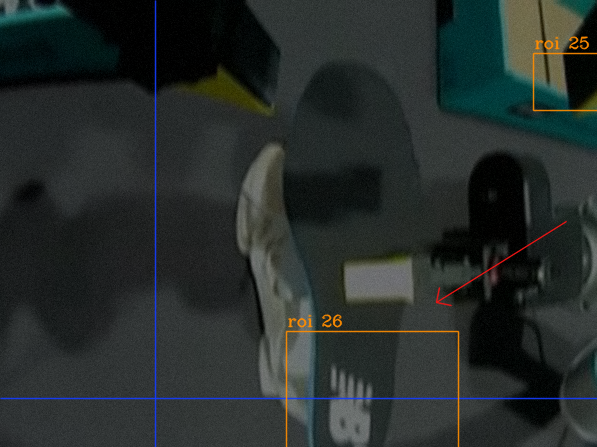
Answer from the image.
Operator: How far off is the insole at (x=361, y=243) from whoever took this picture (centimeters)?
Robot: I'd say 23.8 cm.
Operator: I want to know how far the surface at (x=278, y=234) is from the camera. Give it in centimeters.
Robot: Maybe 36.3 cm.
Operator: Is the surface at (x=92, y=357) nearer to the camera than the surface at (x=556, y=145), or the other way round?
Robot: The surface at (x=92, y=357) is closer to the camera.
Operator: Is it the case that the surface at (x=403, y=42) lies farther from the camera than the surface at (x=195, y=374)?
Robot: Yep
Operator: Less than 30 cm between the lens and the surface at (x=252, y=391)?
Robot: Nope
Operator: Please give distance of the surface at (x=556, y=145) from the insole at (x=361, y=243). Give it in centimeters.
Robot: Estimated: 51.3 cm.
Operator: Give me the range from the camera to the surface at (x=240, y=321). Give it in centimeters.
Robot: Roughly 44.1 cm.
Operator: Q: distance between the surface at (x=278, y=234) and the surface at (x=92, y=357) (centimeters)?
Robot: I get 26.8 cm.
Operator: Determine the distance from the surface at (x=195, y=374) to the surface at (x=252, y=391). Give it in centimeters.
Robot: About 7.0 cm.
